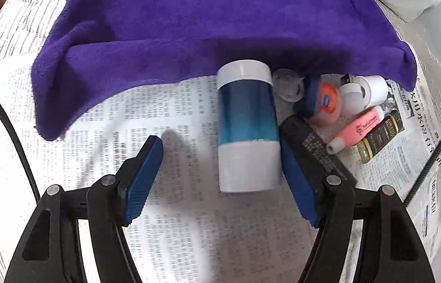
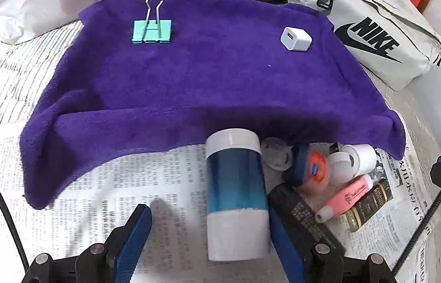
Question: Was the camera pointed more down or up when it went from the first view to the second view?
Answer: up

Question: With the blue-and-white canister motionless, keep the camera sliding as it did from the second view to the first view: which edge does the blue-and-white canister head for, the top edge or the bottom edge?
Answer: the top edge

